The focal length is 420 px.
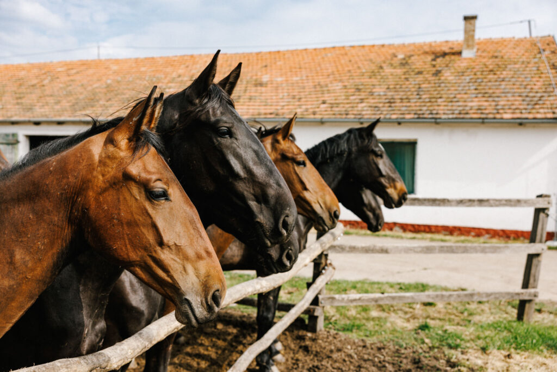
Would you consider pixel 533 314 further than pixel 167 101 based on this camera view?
Yes

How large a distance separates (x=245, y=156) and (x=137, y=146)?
0.61m

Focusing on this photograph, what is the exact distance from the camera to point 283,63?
16.2 meters

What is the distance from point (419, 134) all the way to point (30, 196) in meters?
11.9

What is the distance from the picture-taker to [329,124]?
12.8 metres

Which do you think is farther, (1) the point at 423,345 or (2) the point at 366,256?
(2) the point at 366,256

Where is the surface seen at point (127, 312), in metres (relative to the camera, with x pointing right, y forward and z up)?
(-0.86, 2.36, -0.72)

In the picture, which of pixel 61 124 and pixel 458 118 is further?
pixel 61 124

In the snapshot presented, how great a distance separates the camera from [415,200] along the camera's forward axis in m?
5.88

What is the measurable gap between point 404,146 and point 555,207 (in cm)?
427

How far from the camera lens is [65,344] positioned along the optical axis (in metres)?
1.84

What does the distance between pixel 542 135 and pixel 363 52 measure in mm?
7242

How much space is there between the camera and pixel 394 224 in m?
12.4

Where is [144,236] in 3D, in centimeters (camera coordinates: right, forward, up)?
(-48, 148, -18)

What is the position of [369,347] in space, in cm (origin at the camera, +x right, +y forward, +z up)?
(103, 472, -183)

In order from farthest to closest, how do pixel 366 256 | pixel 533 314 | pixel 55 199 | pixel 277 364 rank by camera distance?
1. pixel 366 256
2. pixel 533 314
3. pixel 277 364
4. pixel 55 199

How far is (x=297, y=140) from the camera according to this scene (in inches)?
519

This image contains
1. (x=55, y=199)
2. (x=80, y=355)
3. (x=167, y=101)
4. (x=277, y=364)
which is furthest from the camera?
(x=277, y=364)

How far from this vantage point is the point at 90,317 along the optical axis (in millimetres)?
1901

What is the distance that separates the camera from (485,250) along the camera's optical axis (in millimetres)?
5703

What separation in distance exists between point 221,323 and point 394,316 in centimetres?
241

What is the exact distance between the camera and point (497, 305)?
6.38 m

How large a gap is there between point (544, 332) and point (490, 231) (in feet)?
23.0
